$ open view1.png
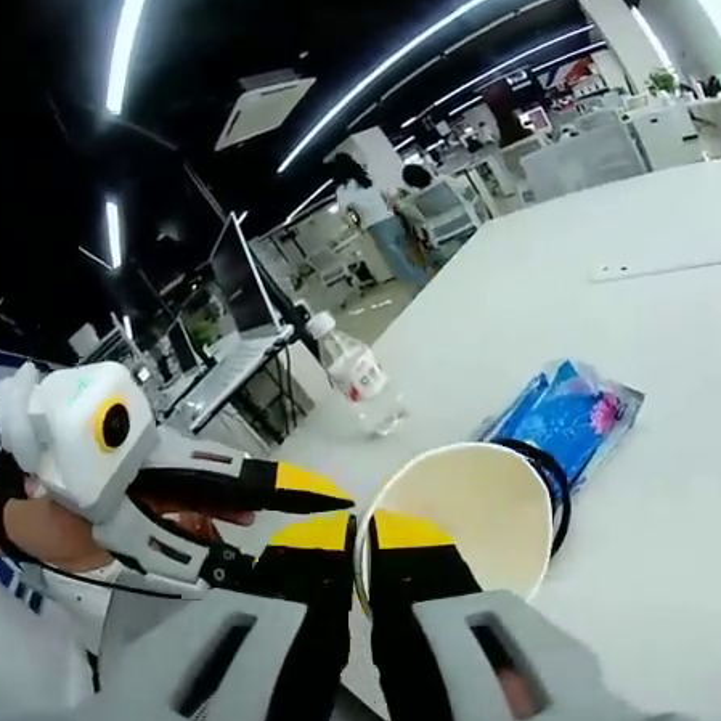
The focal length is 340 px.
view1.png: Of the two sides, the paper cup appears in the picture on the right.
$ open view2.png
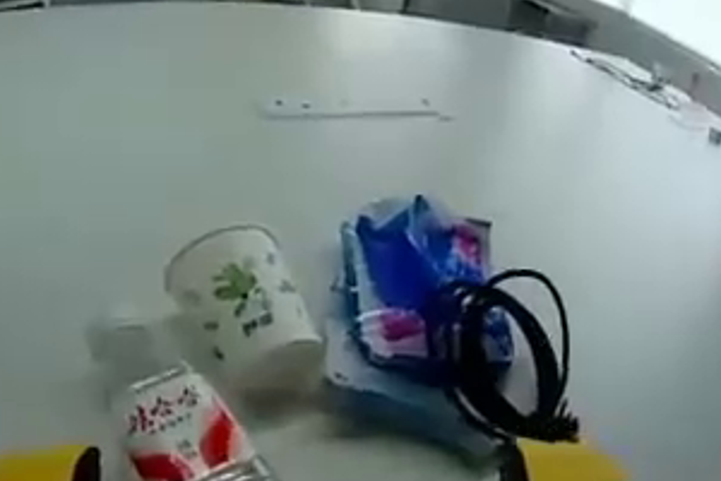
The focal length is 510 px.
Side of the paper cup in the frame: left.
